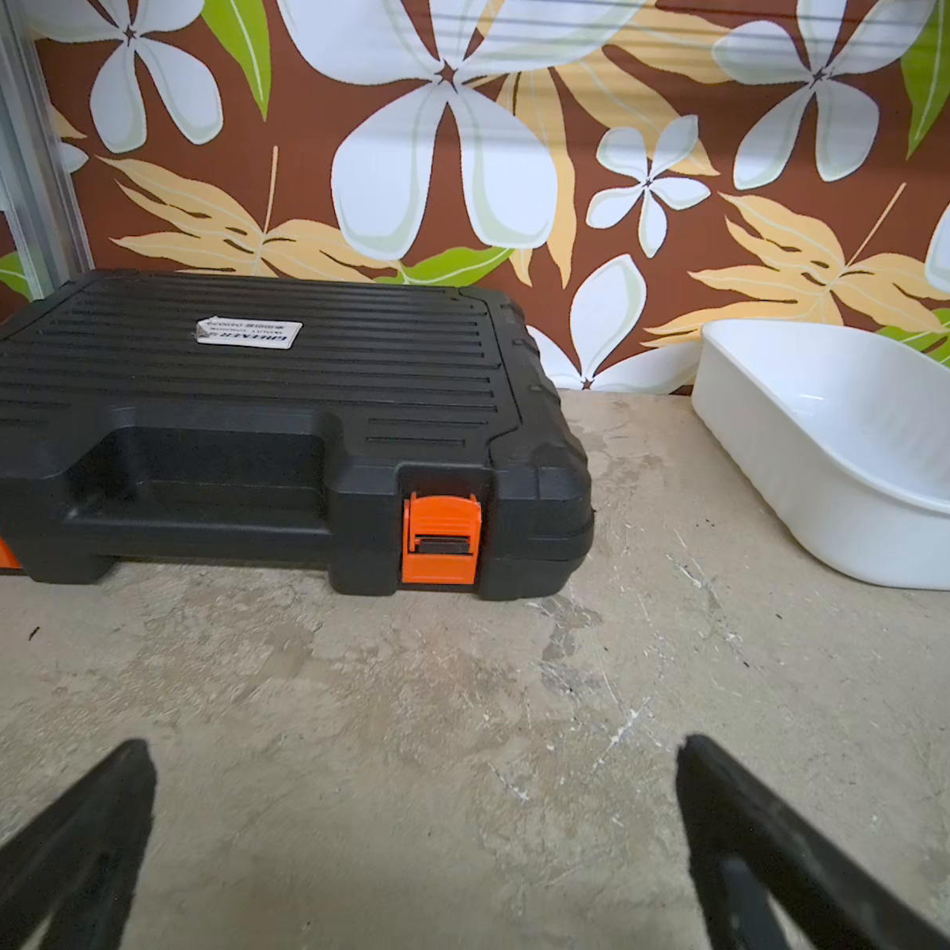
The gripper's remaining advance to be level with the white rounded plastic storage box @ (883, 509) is 6.6 in.
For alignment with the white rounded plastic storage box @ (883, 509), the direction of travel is right.
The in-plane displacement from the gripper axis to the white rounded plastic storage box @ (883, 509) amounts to 9.2 in to the right and 2.0 in down.
